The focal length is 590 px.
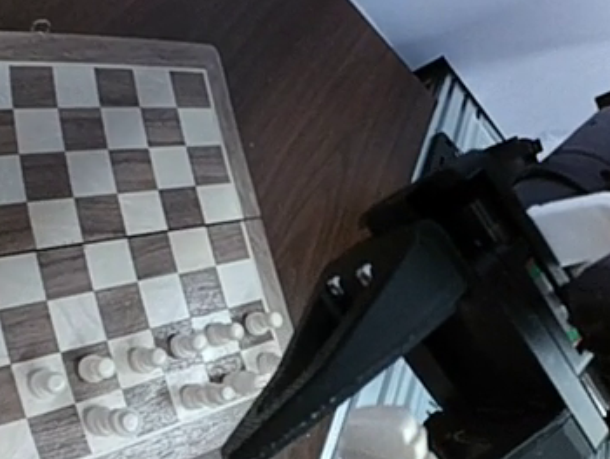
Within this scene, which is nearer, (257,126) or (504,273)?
(504,273)

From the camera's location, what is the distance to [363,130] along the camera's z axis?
58.8 centimetres

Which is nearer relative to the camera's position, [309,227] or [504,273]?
[504,273]

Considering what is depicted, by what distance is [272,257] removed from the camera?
0.465 meters

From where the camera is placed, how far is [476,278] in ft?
0.487

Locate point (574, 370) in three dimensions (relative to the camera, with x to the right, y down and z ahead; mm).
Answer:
(76, 41, 153)

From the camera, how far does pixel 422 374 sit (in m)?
0.196

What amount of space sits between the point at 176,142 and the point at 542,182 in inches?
11.01

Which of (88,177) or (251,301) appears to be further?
(251,301)

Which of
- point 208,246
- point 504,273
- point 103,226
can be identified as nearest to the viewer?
point 504,273

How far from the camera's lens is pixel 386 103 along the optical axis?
24.73 inches

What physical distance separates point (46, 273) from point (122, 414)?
0.301 ft

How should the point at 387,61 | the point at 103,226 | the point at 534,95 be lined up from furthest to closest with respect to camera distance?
the point at 534,95, the point at 387,61, the point at 103,226

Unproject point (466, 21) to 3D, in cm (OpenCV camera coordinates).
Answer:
(19.5, -25.8, 67.6)

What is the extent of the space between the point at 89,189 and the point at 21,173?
0.045 meters

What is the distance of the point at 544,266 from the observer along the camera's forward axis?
0.157 m

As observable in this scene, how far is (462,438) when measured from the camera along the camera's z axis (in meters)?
0.172

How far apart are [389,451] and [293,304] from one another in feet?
1.268

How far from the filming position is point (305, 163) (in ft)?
1.709

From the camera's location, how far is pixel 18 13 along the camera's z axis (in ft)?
1.207

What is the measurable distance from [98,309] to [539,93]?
0.620 meters

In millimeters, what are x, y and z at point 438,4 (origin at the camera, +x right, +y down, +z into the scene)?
(158, -276, 669)

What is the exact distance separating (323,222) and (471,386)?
33.5cm
